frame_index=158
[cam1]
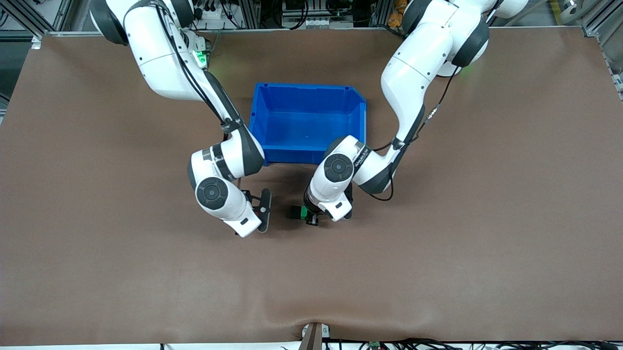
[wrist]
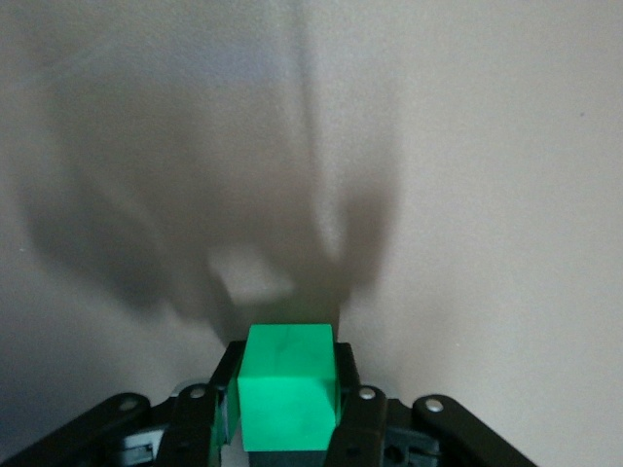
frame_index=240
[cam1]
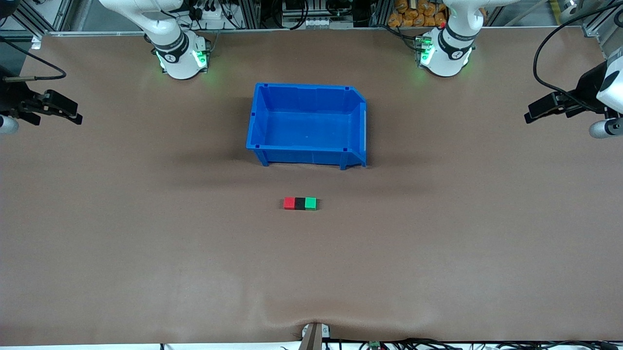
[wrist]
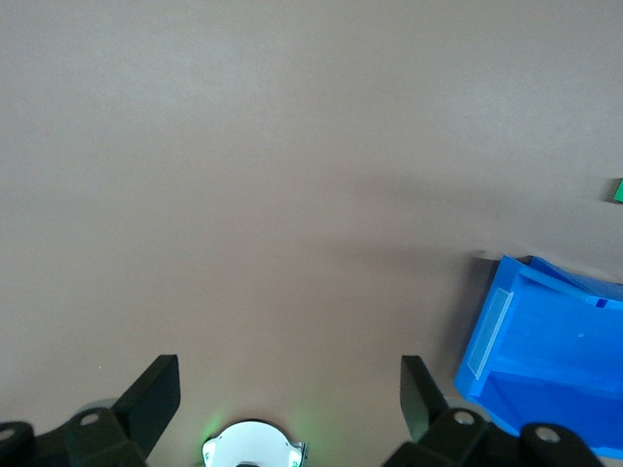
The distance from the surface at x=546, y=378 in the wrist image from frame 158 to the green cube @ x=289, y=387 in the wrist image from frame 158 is 0.127 m.
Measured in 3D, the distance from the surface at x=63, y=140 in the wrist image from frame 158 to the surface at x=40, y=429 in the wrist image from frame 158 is 0.130 m.
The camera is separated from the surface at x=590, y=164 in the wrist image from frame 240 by 0.557 m.
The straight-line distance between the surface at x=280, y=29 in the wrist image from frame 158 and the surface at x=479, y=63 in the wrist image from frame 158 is 0.065 m.
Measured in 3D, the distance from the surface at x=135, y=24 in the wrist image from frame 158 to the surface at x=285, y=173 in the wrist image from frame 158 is 0.064 m.
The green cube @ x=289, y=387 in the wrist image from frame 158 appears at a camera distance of 0.130 m.
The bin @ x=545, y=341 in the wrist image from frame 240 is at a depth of 0.640 m.
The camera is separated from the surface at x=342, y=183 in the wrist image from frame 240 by 0.558 m.
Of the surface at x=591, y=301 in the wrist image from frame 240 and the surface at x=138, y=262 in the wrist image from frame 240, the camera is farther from the surface at x=138, y=262 in the wrist image from frame 240.
